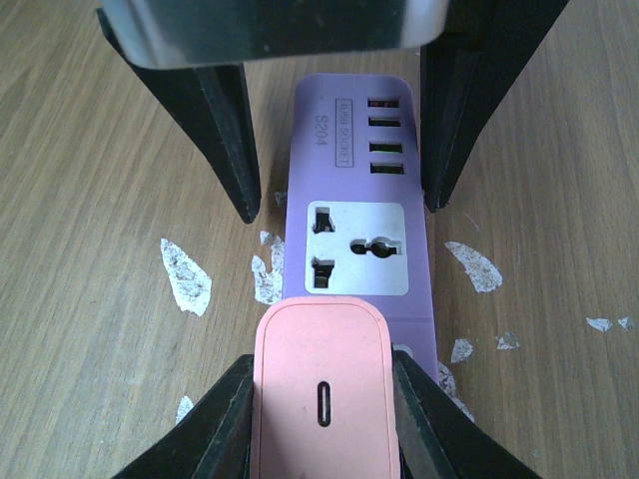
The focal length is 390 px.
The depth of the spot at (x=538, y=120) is 0.194 m.
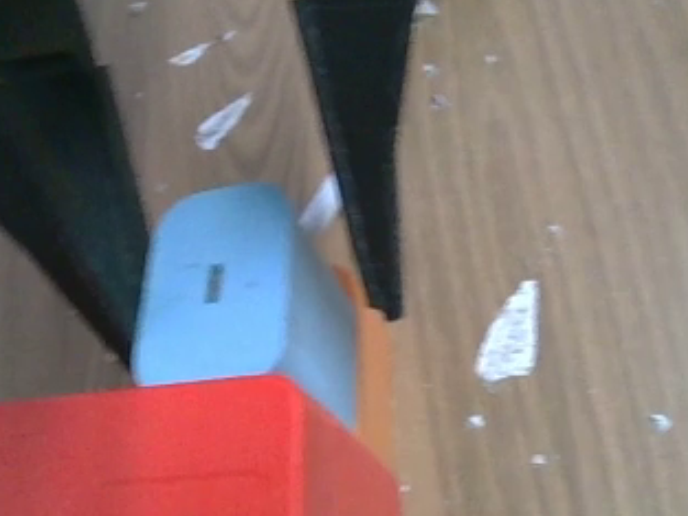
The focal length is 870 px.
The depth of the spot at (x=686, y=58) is 0.239 m.
